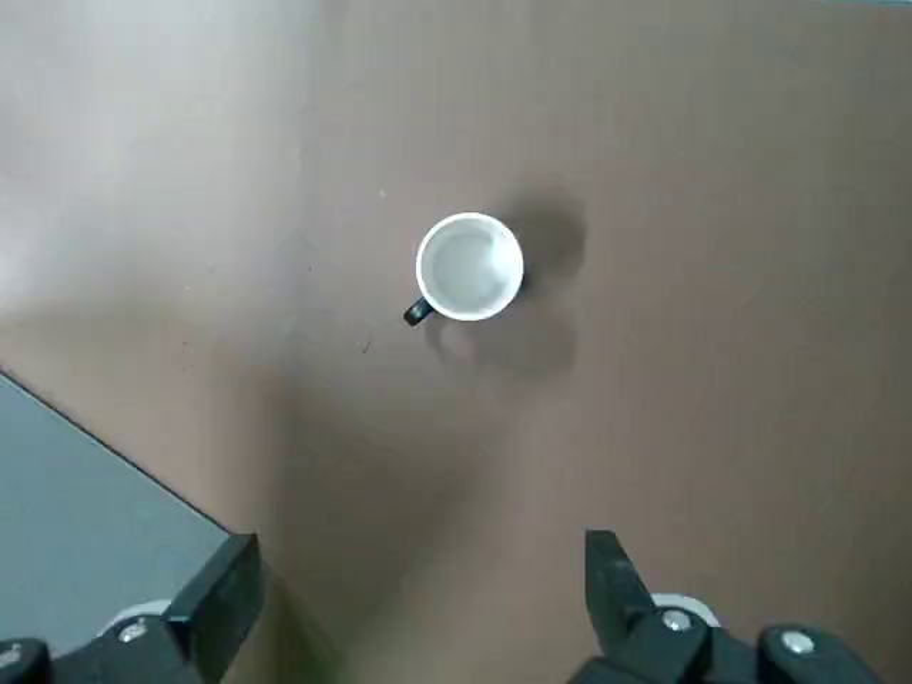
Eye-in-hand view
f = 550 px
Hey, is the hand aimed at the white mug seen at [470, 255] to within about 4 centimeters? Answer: No.
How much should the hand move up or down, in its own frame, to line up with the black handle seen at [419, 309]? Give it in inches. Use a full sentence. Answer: For the arm to point straight at the black handle seen at [419, 309], its up/down shift in the gripper frame is 1.8 inches up.
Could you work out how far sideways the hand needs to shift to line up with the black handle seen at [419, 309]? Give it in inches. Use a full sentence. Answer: The side-to-side move that centers the gripper on the black handle seen at [419, 309] is 1.1 inches left.
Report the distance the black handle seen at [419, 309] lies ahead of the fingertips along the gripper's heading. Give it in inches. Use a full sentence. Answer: Depth-wise, along the approach, the black handle seen at [419, 309] lies in front of the fingers by 14.3 inches.
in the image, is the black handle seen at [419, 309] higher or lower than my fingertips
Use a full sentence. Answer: The black handle seen at [419, 309] is higher in the image.
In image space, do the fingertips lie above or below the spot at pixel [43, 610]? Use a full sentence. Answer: The fingertips appear above the spot at pixel [43, 610] in the image.
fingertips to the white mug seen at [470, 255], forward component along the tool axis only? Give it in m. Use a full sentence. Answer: In the gripper's forward direction, the gap from the tips to the white mug seen at [470, 255] measures 0.427 meters.
